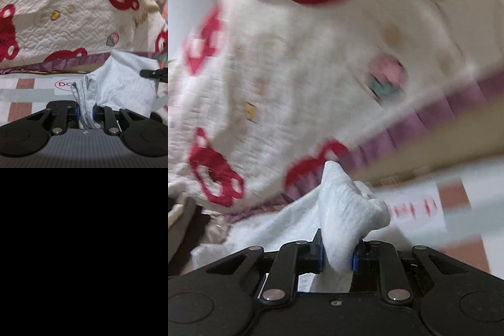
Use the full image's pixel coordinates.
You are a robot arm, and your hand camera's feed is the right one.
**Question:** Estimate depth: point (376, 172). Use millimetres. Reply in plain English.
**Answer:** From where the picture was taken, point (376, 172) is about 424 mm away.

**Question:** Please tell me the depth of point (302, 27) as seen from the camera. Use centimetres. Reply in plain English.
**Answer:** Along the camera's viewing axis, point (302, 27) is 32.2 cm out.

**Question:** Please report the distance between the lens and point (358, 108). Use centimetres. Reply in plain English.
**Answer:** From the lens, point (358, 108) is about 37.2 cm away.

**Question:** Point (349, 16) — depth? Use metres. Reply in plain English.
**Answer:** The depth of point (349, 16) is 0.290 m.

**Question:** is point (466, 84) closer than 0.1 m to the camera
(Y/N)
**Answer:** N.

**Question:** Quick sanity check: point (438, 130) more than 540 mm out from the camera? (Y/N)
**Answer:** N.

